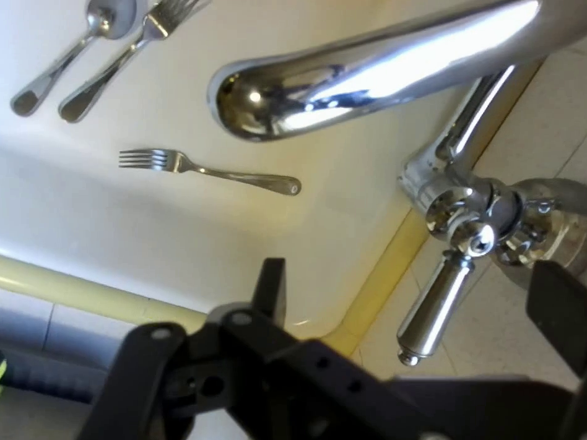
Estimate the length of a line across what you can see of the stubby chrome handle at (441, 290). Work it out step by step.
True size ~ 7.7 cm
Edge pixels: (403, 363), (480, 216)
Size in the image = sqrt((480 - 403)**2 + (363 - 216)**2) = 166 px
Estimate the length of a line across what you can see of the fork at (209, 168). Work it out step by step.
True size ~ 21.8 cm
Edge pixels: (119, 153), (301, 184)
Size in the image = sqrt((301 - 119)**2 + (184 - 153)**2) = 185 px
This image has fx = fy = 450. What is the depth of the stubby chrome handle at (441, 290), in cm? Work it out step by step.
Distance = focal length * true size / size in the image = 450 * 7.7 / 166 = 20.9 cm
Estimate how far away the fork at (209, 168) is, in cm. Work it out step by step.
Distance = focal length * true size / size in the image = 450 * 21.8 / 185 = 53.0 cm
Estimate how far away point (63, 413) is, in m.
0.392
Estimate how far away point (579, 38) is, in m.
0.183
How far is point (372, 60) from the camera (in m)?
0.154
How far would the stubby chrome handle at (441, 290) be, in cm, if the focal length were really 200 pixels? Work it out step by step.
Distance = focal length * true size / size in the image = 200 * 7.7 / 166 = 9.3 cm
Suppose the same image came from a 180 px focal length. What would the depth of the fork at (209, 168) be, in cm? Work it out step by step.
Distance = focal length * true size / size in the image = 180 * 21.8 / 185 = 21.2 cm
